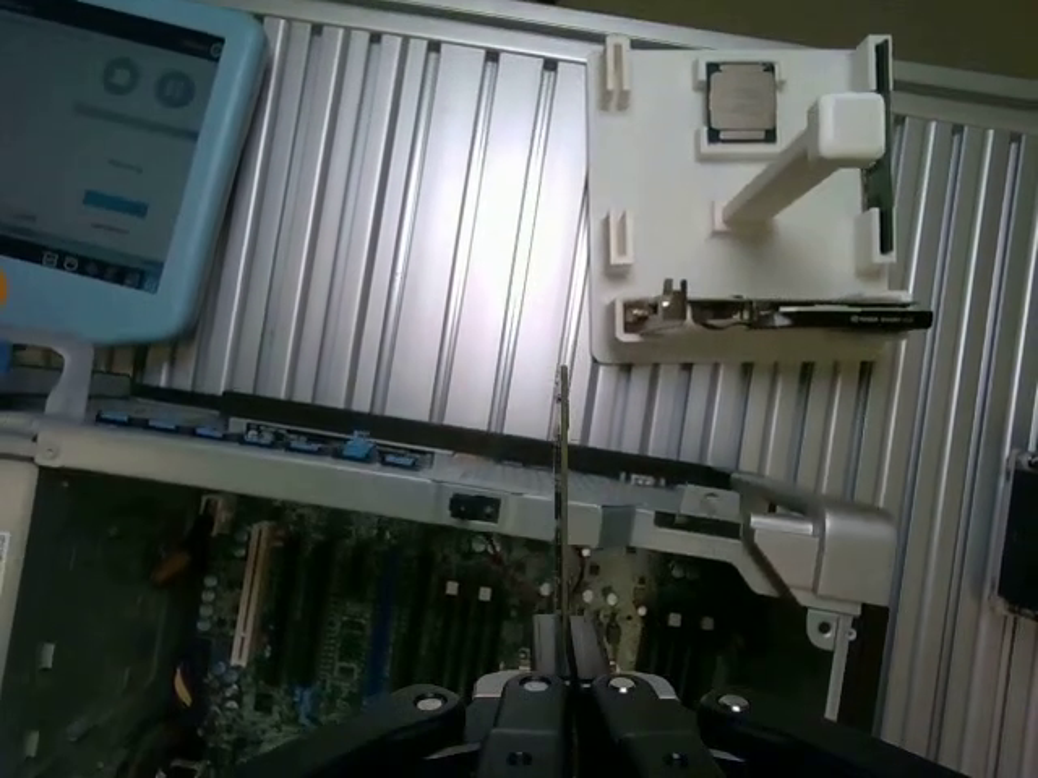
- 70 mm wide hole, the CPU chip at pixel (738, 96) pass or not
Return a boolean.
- true
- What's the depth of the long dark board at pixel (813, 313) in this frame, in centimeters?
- Approximately 34.4 cm.
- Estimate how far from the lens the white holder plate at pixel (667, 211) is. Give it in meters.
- I'd estimate 0.418 m.
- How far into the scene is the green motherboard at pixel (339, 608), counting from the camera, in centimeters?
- Its depth is about 39.8 cm.
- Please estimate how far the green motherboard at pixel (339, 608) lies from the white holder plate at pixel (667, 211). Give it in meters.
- 0.330 m or so.
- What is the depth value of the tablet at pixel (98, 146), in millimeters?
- It's 389 mm away.
